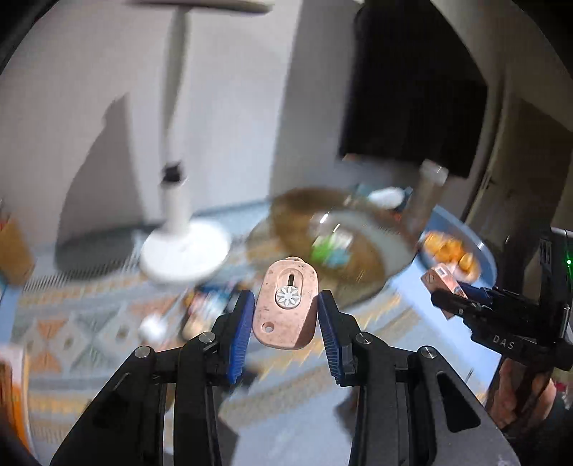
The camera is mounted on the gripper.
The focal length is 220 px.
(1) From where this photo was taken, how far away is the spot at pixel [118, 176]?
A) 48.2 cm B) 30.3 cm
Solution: B
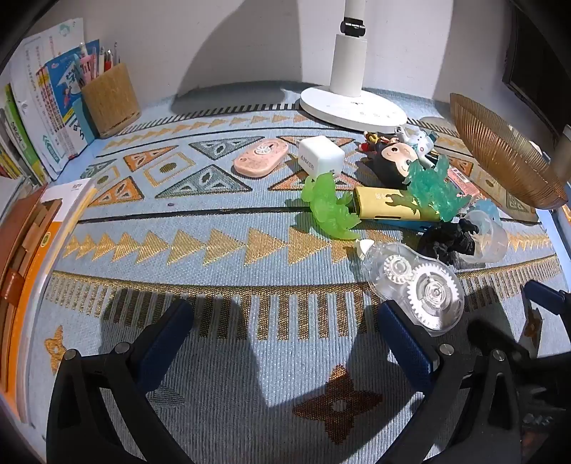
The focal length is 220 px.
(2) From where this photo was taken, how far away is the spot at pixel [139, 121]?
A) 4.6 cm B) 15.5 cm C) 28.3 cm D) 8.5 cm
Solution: C
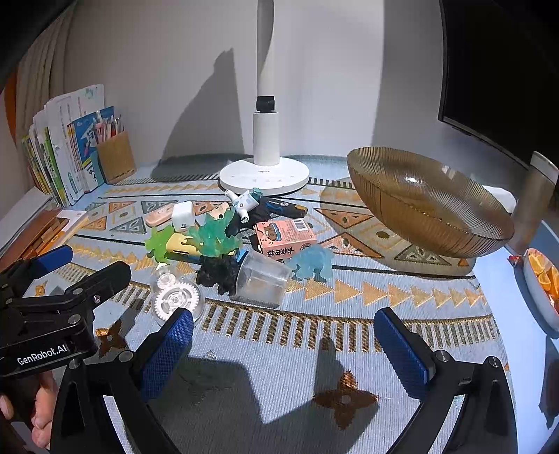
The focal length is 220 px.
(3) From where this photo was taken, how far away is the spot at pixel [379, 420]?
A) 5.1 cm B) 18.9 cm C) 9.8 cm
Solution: C
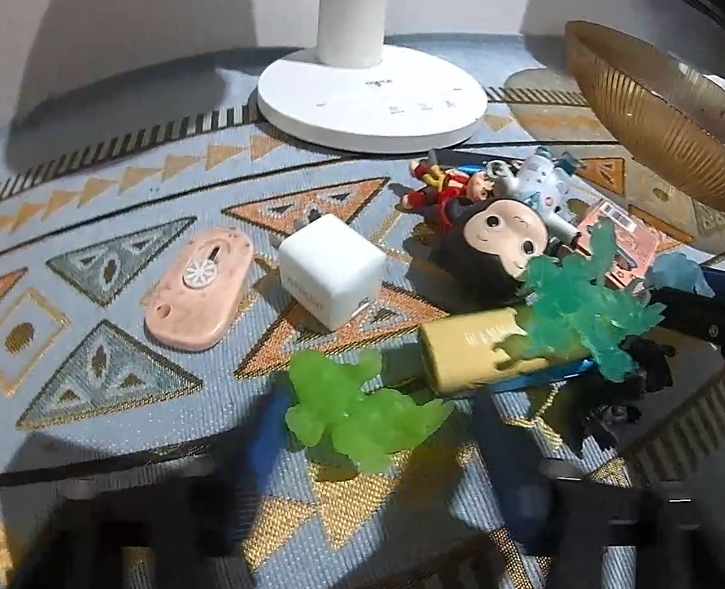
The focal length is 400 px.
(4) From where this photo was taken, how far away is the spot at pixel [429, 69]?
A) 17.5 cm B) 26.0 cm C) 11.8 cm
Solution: B
